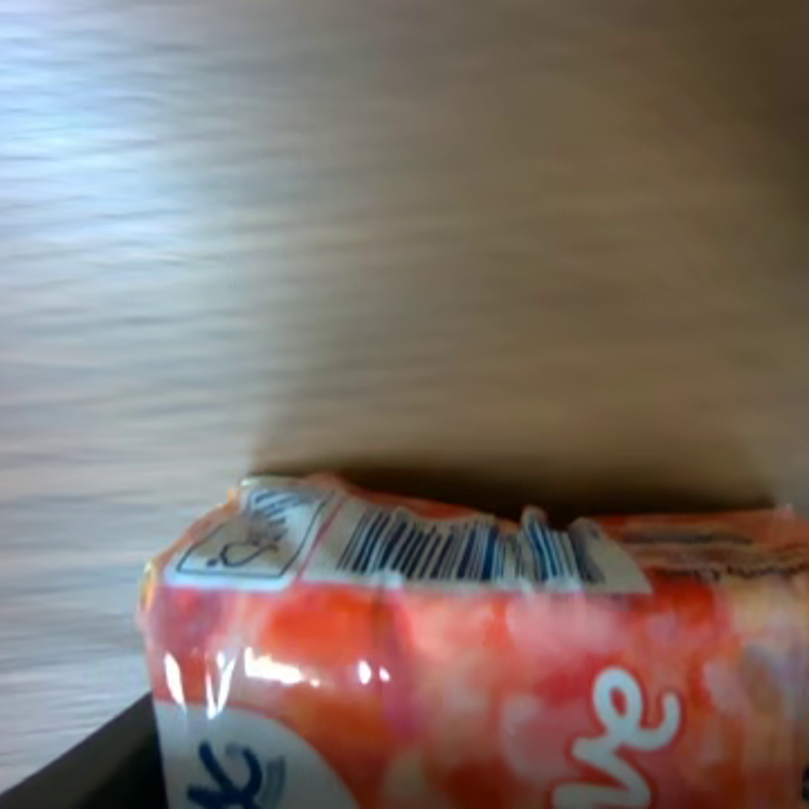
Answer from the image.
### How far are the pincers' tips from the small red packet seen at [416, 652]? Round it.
4 cm.

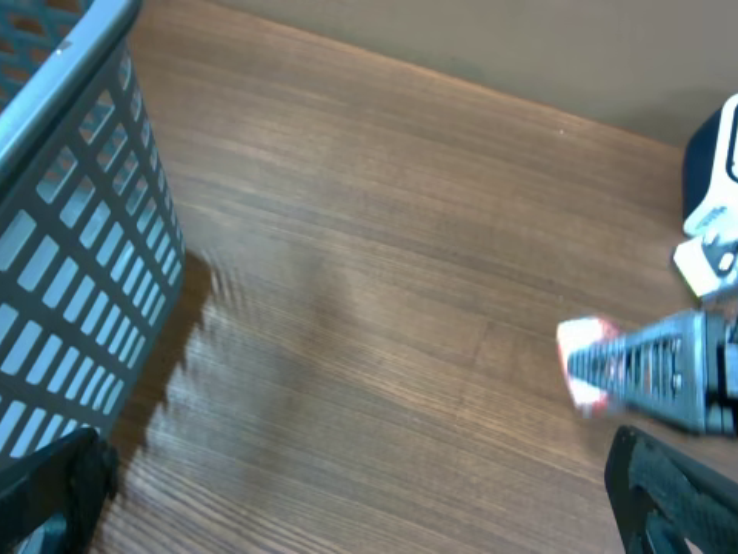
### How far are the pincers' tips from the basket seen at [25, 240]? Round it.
20 cm.

